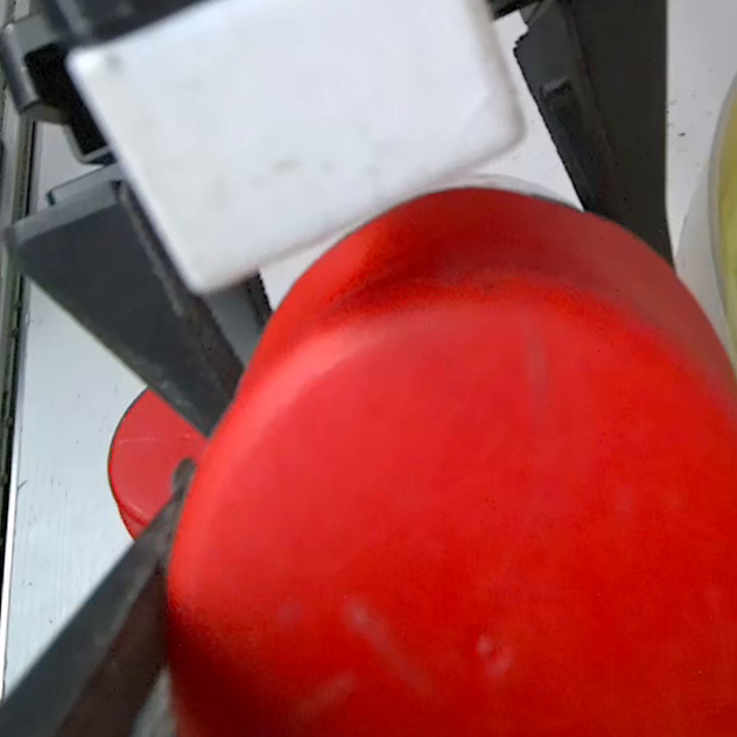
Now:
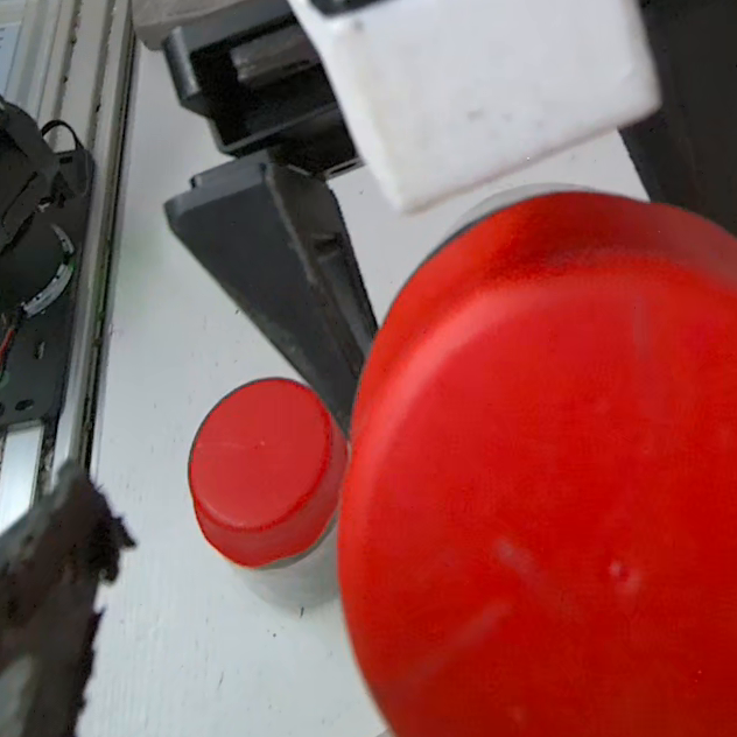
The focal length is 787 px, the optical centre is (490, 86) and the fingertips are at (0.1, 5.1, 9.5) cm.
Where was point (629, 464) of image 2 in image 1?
[500, 519]
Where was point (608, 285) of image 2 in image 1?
[487, 322]
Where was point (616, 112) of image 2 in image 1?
[470, 150]
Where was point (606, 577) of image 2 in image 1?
[473, 652]
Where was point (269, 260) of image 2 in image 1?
[132, 289]
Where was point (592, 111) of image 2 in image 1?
[439, 151]
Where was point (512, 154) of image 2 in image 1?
[339, 212]
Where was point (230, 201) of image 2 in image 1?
[80, 226]
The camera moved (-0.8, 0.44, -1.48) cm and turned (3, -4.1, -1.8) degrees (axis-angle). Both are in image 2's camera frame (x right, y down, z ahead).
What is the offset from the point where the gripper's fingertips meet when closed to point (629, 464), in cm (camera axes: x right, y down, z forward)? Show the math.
Same point in image 1: (500, 519)
Lens distortion: small
Corrected for the turn = (500, 519) rotated by (-3, 4.1, 1.8) degrees = (543, 577)
Parallax in y = 577 - 464 = 113 px
Pixels from centre = 577 - 86 = 491 px
Depth = (focal length * move down - pixels from centre * move ahead) / parallax = (787 * 0.44 - 491 * (-1.48)) / 113 = (346.28 - (-726.68)) / 113 = 1072.96 / 113 = 9.5 cm
Right of the camera ≈ 1.7 cm
Down from the camera ≈ 4.2 cm
From the fingertips = (right, down, depth) - fingertips = (1.7, 4.2, 9.5) - (0.1, 5.1, 9.5) = (1.6, -0.9, 0.0) cm
Between the fingers? yes
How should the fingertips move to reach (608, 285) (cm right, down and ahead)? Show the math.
Same point in image 1: (487, 322)
Lens distortion: small
Corrected for the turn = (487, 322) rotated by (-3, 4.1, 1.8) degrees = (536, 369)
Parallax in y = 369 - 285 = 84 px
Pixels from centre = 369 - 86 = 283 px
Depth = (focal length * move down - pixels from centre * move ahead) / parallax = (787 * 0.44 - 283 * (-1.48)) / 84 = (346.28 - (-418.84)) / 84 = 765.12 / 84 = 9.1 cm
Right of the camera ≈ 1.4 cm
Down from the camera ≈ 2.1 cm
From the fingertips = (right, down, depth) - fingertips = (1.4, 2.1, 9.1) - (0.1, 5.1, 9.5) = (1.3, -3.0, -0.4) cm
Between the fingers? no
